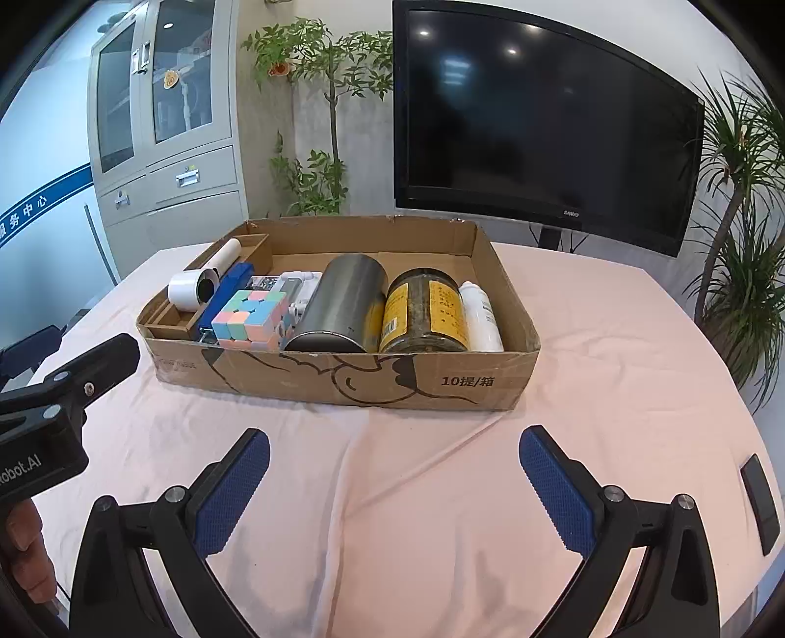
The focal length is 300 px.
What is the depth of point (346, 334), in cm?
29.3
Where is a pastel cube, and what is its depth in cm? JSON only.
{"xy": [250, 314], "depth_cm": 29.1}
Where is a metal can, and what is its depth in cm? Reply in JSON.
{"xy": [343, 304], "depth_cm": 32.8}
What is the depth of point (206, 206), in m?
0.799
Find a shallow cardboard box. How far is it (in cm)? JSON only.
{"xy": [343, 383], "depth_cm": 29.4}
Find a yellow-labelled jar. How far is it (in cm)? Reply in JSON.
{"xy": [426, 314], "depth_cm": 31.1}
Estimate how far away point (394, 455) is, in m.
0.284
